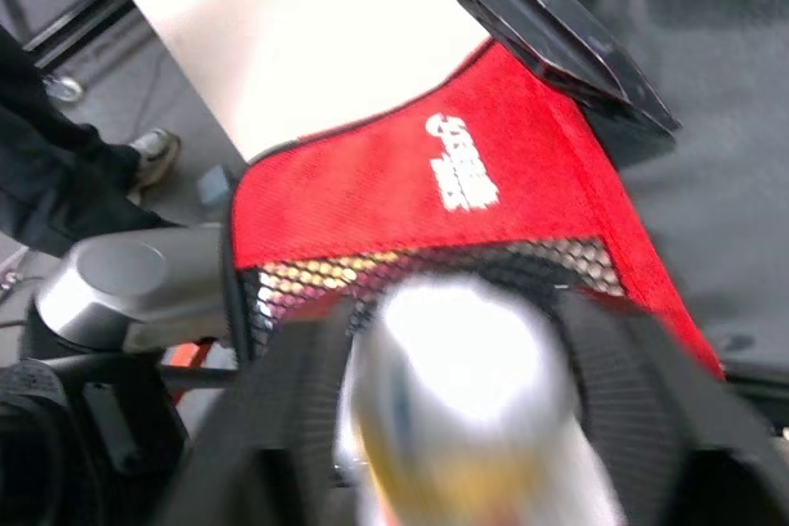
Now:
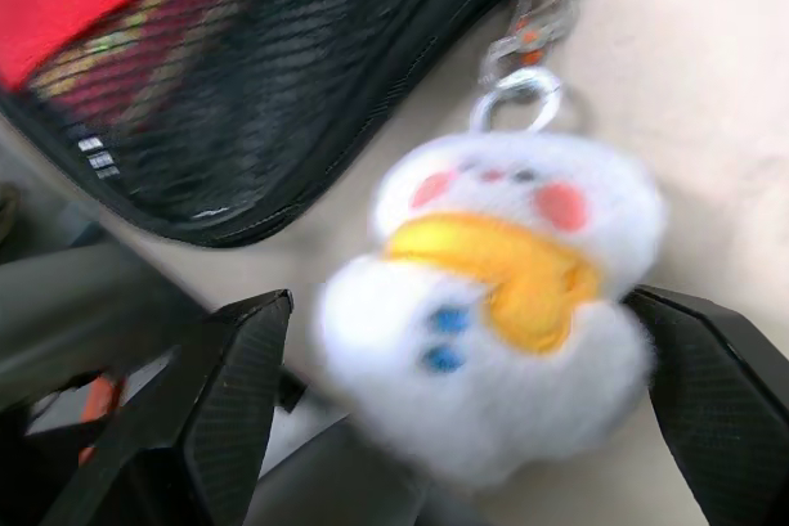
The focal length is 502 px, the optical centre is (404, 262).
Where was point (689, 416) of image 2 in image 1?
on the gripper
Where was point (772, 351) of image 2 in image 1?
on the gripper
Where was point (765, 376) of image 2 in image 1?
on the gripper
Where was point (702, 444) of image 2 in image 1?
on the gripper
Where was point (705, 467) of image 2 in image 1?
on the gripper
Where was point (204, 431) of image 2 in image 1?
on the gripper
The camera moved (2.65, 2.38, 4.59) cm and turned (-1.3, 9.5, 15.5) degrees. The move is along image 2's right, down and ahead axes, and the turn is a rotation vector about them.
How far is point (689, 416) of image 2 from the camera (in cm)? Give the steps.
Match in image 1: it moves with the camera, so can't triangulate
Depth by eye ≈ 7.7 cm
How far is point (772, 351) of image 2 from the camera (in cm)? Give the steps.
Match in image 1: it moves with the camera, so can't triangulate
Depth by eye ≈ 7.0 cm
